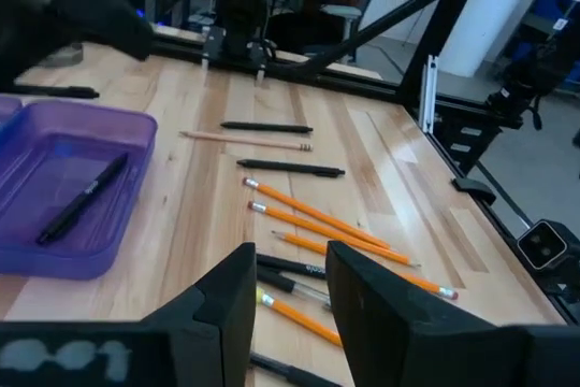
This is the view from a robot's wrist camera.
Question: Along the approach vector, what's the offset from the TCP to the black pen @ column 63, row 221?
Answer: approx. 6.6 inches

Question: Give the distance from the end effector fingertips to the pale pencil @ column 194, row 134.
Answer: approx. 14.9 inches

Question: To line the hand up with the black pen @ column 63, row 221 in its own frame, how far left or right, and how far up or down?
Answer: left by 7.0 inches, down by 2.5 inches

